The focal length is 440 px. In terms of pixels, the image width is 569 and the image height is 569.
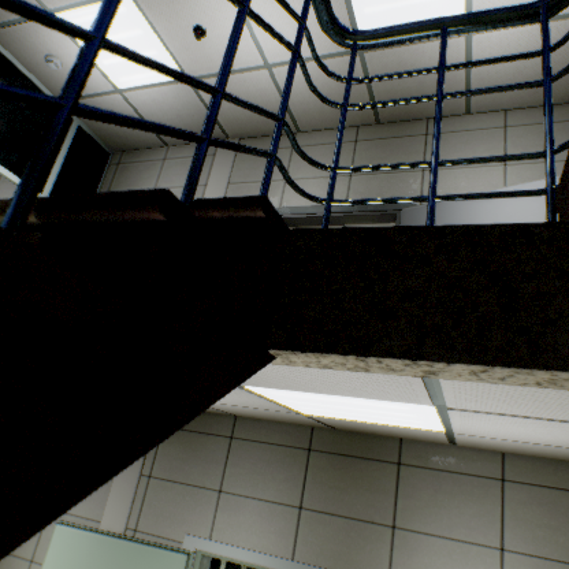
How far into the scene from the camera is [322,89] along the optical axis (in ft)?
16.0

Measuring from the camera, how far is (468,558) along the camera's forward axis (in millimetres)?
3149

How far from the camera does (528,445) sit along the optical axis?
259 cm

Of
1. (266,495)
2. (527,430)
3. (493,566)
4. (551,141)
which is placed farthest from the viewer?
(266,495)

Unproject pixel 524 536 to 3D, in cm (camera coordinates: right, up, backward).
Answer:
(180, -189, -307)

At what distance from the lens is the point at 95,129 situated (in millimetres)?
6361

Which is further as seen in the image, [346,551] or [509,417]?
[346,551]

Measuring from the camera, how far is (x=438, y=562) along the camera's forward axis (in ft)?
10.5

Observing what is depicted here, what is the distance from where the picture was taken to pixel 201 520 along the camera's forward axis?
159 inches

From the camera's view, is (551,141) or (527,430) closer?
(551,141)

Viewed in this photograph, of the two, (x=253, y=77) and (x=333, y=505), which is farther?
(x=253, y=77)

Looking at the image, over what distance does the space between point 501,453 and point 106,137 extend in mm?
6293

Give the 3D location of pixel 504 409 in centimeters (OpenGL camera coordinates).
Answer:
(85, -49, -161)

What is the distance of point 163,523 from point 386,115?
488cm

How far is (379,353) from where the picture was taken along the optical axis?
86 cm

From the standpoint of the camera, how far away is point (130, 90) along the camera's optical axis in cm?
554

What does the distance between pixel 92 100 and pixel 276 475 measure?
5.05 meters

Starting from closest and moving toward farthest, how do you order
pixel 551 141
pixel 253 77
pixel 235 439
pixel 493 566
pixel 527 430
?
pixel 551 141 → pixel 527 430 → pixel 493 566 → pixel 235 439 → pixel 253 77

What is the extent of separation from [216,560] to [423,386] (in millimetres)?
4216

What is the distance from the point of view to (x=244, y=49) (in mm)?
4626

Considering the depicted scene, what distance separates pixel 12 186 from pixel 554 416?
8.16 m

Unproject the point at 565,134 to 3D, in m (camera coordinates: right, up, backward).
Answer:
(2.83, 1.49, -4.25)

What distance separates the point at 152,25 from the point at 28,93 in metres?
4.79
